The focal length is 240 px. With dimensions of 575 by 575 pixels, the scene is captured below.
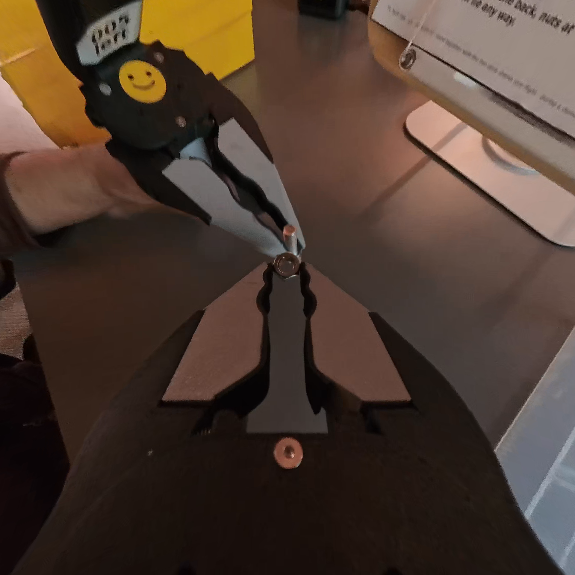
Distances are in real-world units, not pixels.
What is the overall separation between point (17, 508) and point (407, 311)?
0.393m

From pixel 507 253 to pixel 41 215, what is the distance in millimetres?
452

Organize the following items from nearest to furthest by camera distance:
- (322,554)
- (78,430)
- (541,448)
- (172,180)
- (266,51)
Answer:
(322,554)
(172,180)
(541,448)
(78,430)
(266,51)

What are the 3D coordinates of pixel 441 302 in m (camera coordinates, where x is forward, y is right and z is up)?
(0.219, 0.139, -0.014)

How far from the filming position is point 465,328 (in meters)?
0.210

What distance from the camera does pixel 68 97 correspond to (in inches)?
9.73

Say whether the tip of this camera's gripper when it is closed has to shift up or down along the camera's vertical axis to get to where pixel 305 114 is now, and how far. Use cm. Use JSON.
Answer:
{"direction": "up", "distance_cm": 20.9}

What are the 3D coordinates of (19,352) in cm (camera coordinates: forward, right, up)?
(102.0, -113.1, -27.3)

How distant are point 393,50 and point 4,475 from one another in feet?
1.691

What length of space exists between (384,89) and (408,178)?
14.8 centimetres

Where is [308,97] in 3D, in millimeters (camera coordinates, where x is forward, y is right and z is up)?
(321, 27, 253)

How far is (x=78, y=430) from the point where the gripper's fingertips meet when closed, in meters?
0.224

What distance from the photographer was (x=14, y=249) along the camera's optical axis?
0.250 m

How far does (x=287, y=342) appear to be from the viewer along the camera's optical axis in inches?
8.48

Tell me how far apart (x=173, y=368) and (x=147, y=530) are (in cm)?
3.8

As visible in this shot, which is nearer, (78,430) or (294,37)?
(78,430)

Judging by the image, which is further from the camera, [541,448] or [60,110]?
[60,110]

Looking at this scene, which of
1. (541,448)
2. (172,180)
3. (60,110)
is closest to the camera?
(172,180)

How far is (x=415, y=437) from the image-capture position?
0.185 ft

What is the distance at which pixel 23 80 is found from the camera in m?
0.219

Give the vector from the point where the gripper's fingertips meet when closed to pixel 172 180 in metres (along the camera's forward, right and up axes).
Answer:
(0.001, -0.073, 0.055)

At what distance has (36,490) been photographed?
23.1cm

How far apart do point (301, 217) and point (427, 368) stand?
0.213m

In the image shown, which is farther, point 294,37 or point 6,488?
point 294,37

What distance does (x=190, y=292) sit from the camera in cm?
23.7

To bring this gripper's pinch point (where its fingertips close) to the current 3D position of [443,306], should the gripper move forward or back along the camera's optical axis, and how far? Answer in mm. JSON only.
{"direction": "forward", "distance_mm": 65}

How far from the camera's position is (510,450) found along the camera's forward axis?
0.178 metres
